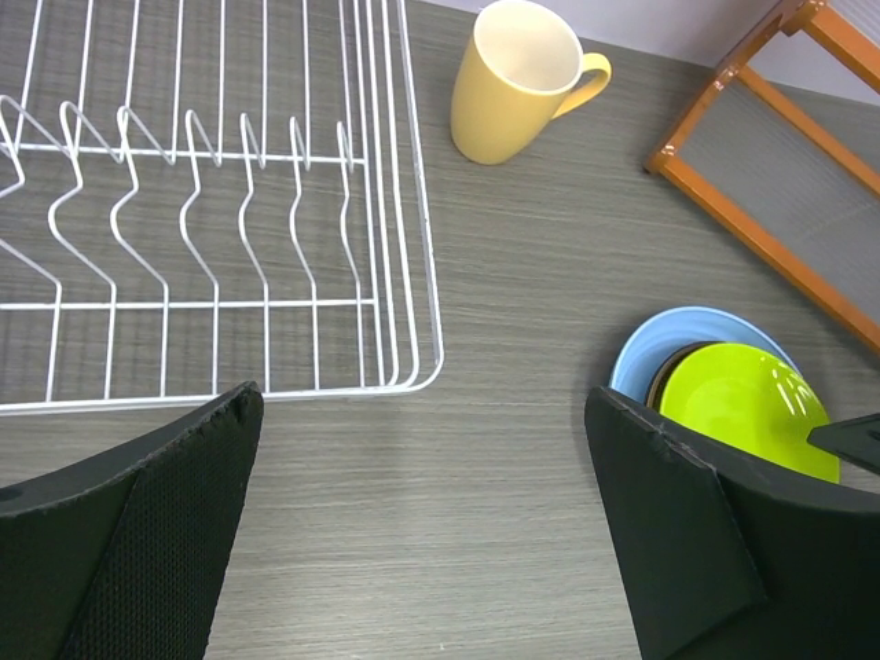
Operator: Find the left/right offset of the yellow mug at (524,65) relative to the tips of the gripper.
Robot: right by 0.069 metres
Operator: Looking at the image, does the lime green plate at (732,392) sit to the right of the end effector? (yes/no)
Robot: yes
Operator: How far ahead, along the approach direction, is the yellow mug at (524,65) from the gripper fingers?
Robot: 0.334 metres
Operator: Report the distance the lime green plate at (732,392) lies ahead of the fingertips along the gripper's heading.
Robot: 0.151 metres
